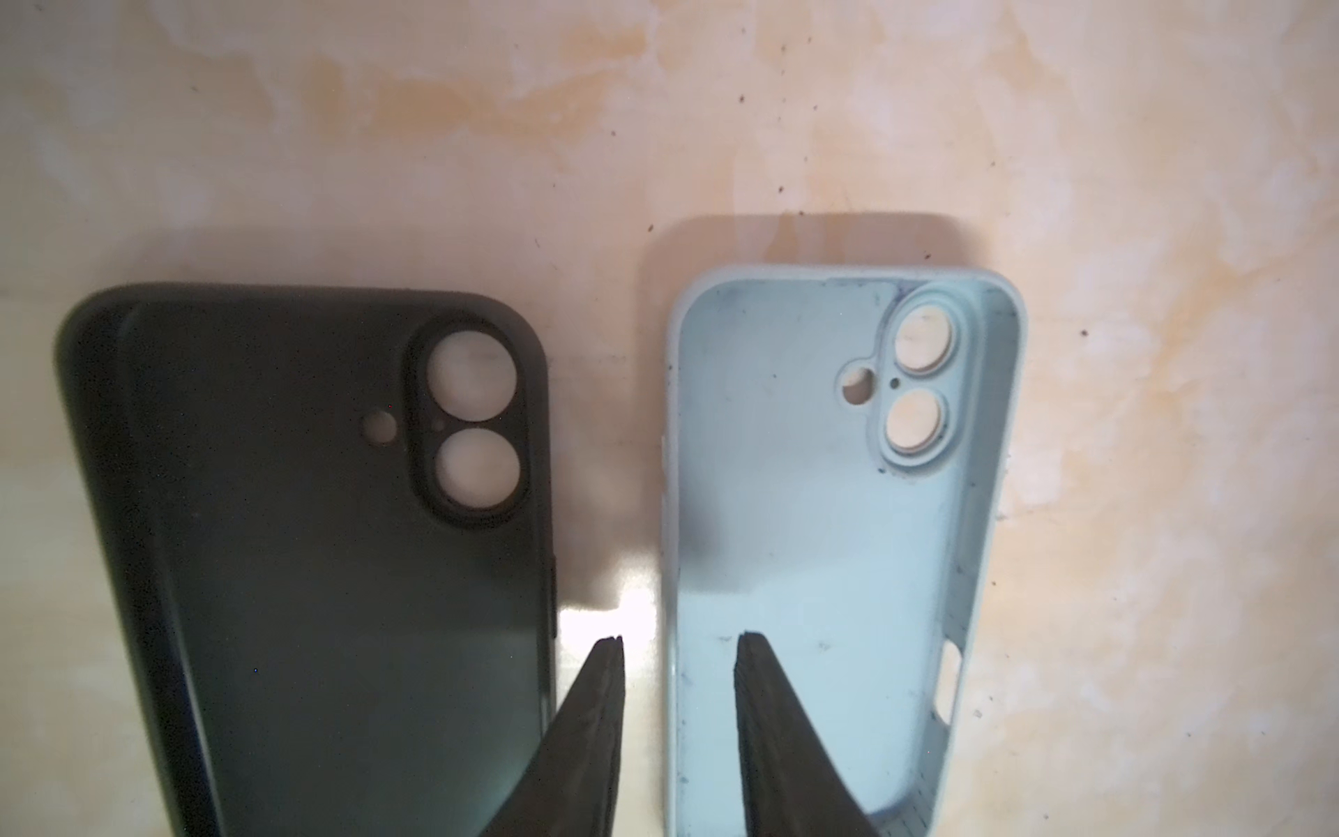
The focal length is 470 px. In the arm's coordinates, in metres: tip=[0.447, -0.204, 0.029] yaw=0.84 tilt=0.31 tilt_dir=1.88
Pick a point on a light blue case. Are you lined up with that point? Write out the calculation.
Light blue case: at (830, 536)
Where the gripper would land: (660, 610)
Error right in the image ≈ 0.043 m
Error up in the image ≈ 0.014 m
Image right, in the arm's axes = (cos(yaw), sin(yaw)) = (cos(0.84), sin(0.84)) = (0.667, 0.745)
Image up, in the arm's axes = (-sin(yaw), cos(yaw)) = (-0.745, 0.667)
Move = error right · image right + error up · image up = 0.043 · (0.667, 0.745) + 0.014 · (-0.745, 0.667) = (0.018, 0.041) m
New position = tip + move = (0.447, -0.204) + (0.018, 0.041) = (0.465, -0.163) m
Distance to move = √(0.018² + 0.041²) = 0.045 m
Lined up (within 0.02 m)? 0.045 ≥ 0.02, so no
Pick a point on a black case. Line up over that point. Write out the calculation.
Black case: at (337, 612)
Where the gripper would land: (660, 610)
Error right in the image ≈ -0.067 m
Error up in the image ≈ 0.010 m
Image right, in the arm's axes = (cos(yaw), sin(yaw)) = (cos(0.84), sin(0.84)) = (0.667, 0.745)
Image up, in the arm's axes = (-sin(yaw), cos(yaw)) = (-0.745, 0.667)
Move = error right · image right + error up · image up = -0.067 · (0.667, 0.745) + 0.010 · (-0.745, 0.667) = (-0.052, -0.043) m
New position = tip + move = (0.447, -0.204) + (-0.052, -0.043) = (0.395, -0.247) m
Distance to move = √((-0.052)² + (-0.043)²) = 0.067 m
Lined up to begin with (within 0.02 m)? 0.067 ≥ 0.02, so no
